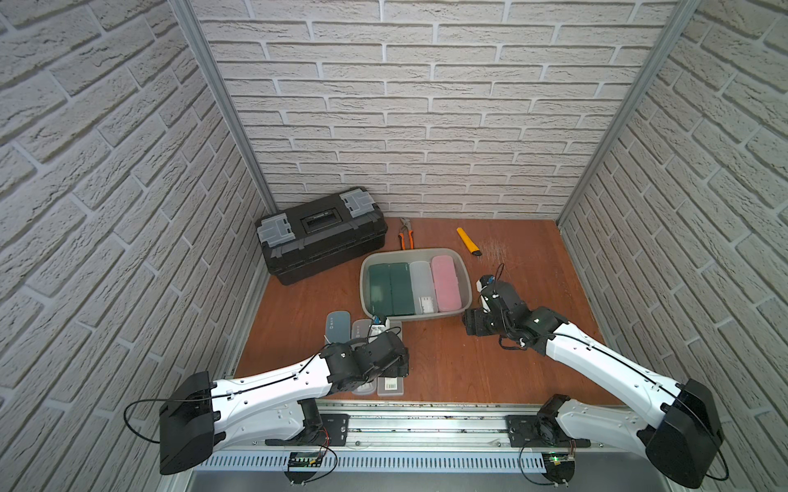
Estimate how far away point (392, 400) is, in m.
0.81
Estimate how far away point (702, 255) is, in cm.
67.0
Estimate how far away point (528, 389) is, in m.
0.83
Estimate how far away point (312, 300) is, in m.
1.00
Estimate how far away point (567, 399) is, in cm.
67.0
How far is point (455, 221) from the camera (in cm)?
124.1
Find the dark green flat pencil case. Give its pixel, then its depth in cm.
(402, 296), 97.9 cm
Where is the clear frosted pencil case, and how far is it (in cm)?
(422, 294), 99.9 cm
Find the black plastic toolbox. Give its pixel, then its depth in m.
(301, 244), 0.930 m
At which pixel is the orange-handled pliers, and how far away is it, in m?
(406, 228), 1.199 m
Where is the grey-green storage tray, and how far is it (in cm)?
(394, 283), 101.0 cm
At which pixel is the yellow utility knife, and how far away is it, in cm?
(471, 247), 114.2 cm
